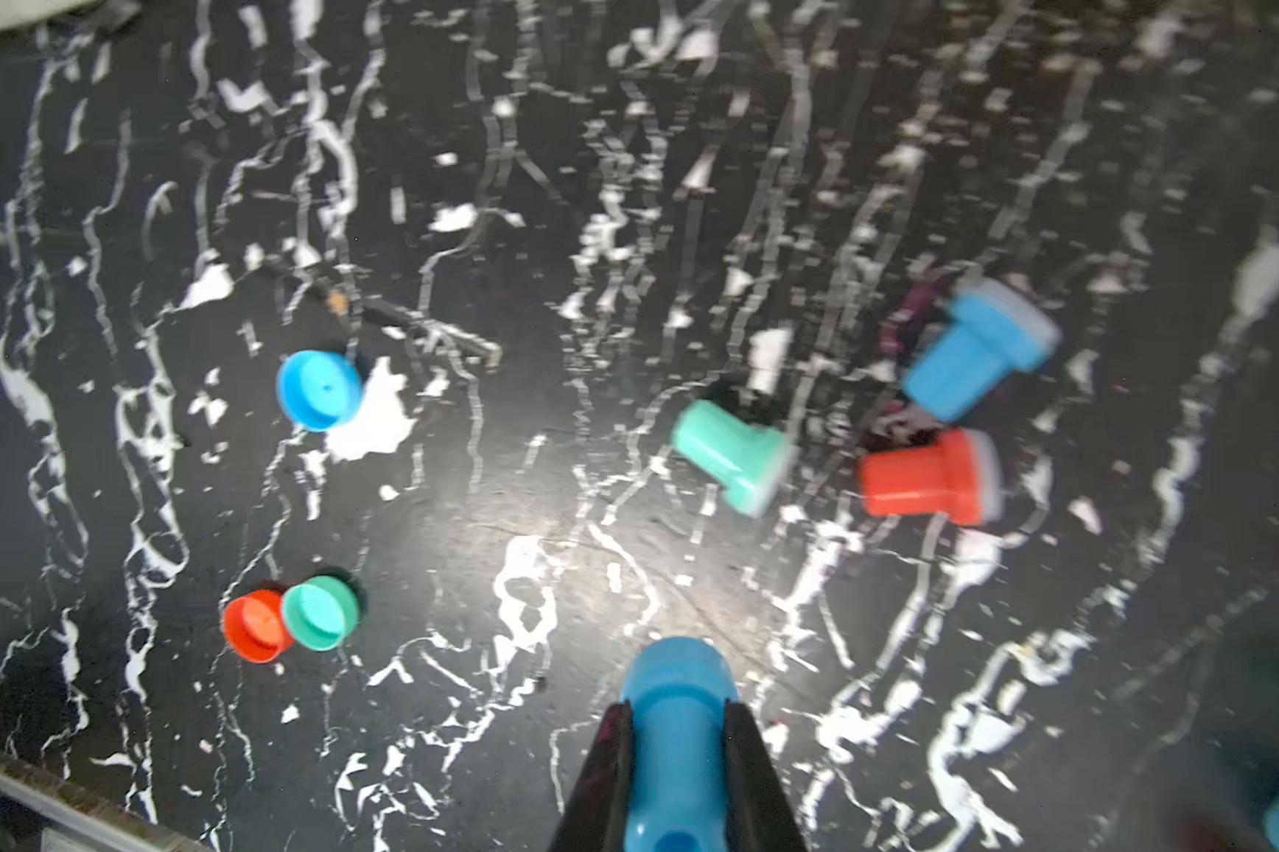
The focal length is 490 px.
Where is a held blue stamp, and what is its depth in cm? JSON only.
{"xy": [672, 756], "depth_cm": 7.8}
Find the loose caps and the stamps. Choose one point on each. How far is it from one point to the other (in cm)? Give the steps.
Loose caps: at (318, 392), depth ≈ 18.0 cm
Stamps: at (930, 473), depth ≈ 14.2 cm
Difference across the image ≈ 20.6 cm
Depth difference = 18.0 - 14.2 = 3.8 cm
Distance = √(difference across the image² + depth difference²) = √(20.6² + 3.8²) = 20.9 cm
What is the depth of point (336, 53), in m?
0.160
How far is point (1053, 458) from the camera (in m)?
0.156
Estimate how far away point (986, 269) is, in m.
0.149
